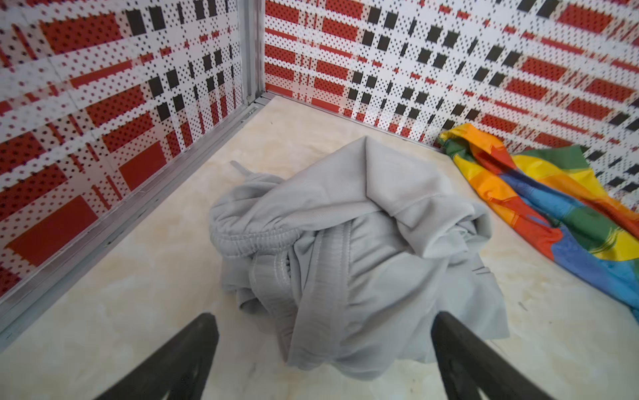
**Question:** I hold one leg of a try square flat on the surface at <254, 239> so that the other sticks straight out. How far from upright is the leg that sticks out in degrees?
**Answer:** 85

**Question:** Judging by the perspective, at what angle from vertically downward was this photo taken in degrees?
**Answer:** 43

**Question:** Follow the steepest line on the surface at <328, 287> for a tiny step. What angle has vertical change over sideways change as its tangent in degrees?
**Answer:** 18

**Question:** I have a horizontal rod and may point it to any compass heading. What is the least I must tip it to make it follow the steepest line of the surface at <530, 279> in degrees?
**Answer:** 0

